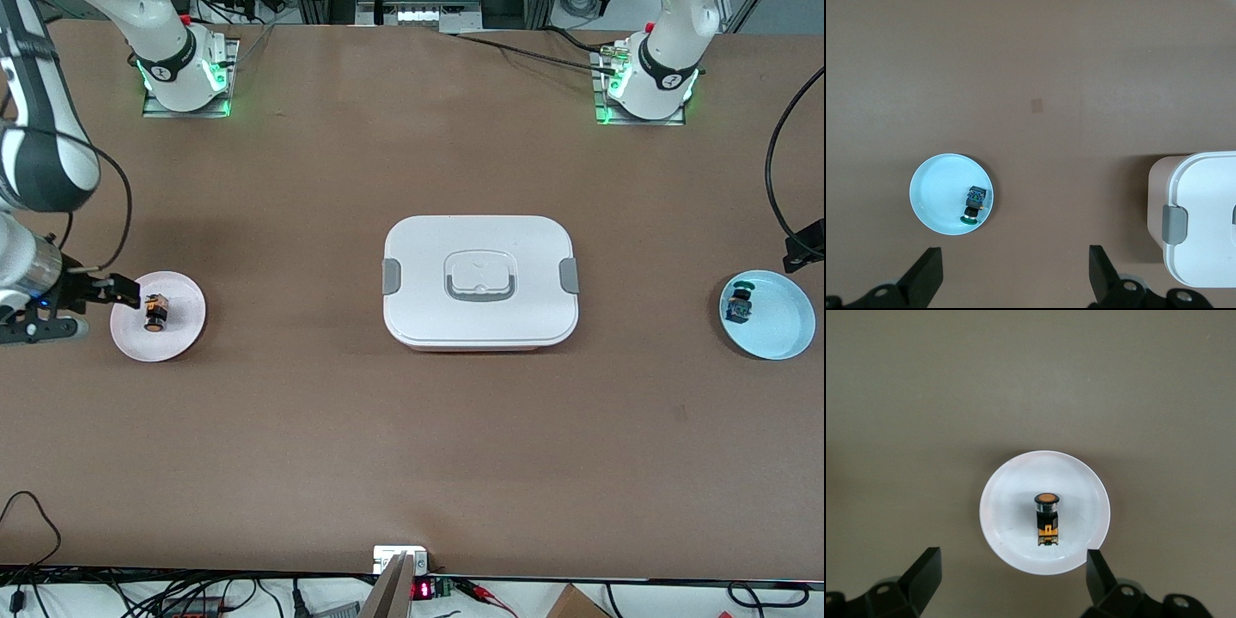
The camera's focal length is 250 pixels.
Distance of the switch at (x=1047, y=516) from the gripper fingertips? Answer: 6.8 inches
